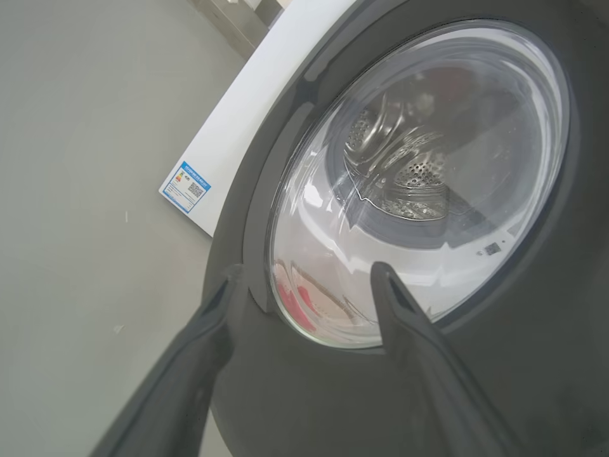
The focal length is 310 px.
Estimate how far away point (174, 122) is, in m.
0.86
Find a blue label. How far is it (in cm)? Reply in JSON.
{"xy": [185, 186], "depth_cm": 66.4}
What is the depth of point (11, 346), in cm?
42.7
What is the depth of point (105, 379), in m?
0.48
